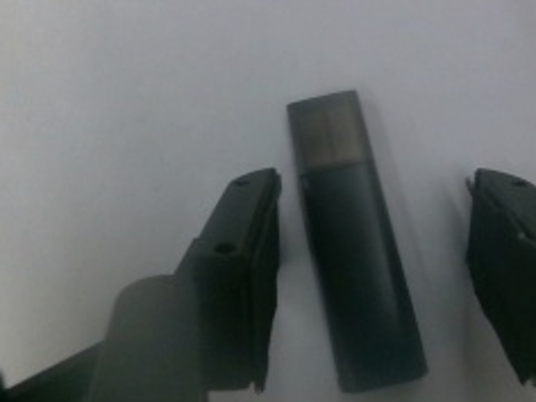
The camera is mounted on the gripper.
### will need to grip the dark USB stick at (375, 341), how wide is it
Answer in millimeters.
Roughly 17 millimeters.

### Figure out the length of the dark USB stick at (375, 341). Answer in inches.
Roughly 2.4 inches.

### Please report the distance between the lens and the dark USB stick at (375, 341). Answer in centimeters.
Roughly 10.1 centimeters.

